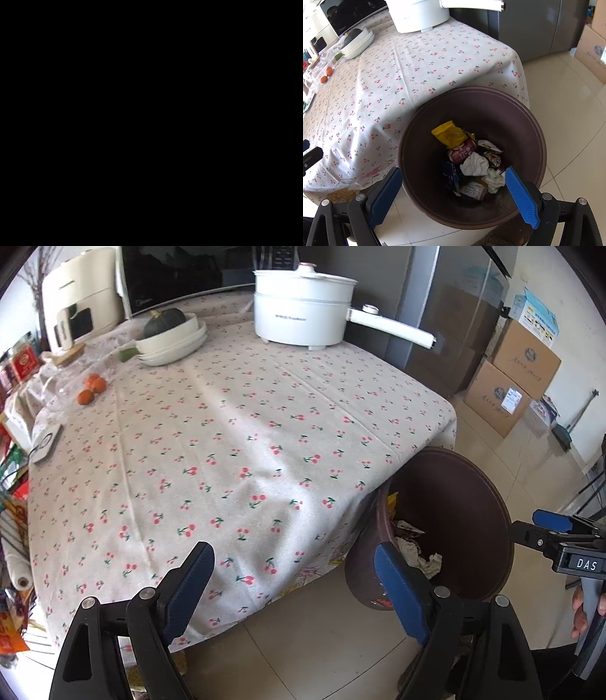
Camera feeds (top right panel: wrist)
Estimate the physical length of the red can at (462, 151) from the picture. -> 0.092 metres.
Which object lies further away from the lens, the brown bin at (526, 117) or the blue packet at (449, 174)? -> The blue packet.
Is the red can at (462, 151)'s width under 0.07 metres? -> Yes.
